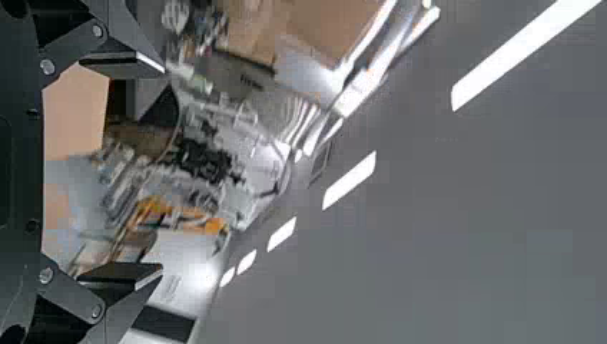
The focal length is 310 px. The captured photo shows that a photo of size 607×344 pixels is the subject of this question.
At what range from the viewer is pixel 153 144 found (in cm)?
191.4

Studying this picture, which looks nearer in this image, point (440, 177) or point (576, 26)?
point (576, 26)

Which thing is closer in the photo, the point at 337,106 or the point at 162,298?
the point at 337,106

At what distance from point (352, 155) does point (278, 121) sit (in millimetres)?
1322

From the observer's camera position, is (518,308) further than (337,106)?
No

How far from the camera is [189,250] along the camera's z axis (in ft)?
31.365

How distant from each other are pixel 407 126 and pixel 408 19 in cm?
173.6

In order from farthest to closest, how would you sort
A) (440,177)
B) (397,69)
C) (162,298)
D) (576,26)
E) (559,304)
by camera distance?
(162,298) > (397,69) > (440,177) > (576,26) > (559,304)

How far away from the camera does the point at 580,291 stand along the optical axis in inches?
53.13

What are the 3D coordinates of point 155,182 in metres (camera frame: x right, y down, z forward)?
(-2.399, 0.191, 4.988)

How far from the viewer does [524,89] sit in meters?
2.081

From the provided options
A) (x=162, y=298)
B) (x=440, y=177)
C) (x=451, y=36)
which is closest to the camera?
(x=440, y=177)

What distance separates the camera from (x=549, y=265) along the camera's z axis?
4.932 ft

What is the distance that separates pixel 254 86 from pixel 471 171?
10.490 ft

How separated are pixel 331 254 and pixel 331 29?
2.537 m

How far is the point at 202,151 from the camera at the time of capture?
110.08 inches

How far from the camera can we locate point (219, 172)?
9.683 feet

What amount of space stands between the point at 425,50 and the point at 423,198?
81.10 inches

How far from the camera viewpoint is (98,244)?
4.235 meters

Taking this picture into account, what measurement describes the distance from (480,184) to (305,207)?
362.9 cm

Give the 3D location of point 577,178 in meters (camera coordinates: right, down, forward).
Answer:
(1.376, 0.038, 1.542)

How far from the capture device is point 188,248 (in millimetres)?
9546

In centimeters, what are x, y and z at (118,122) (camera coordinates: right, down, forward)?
(-109.4, -28.5, 181.3)
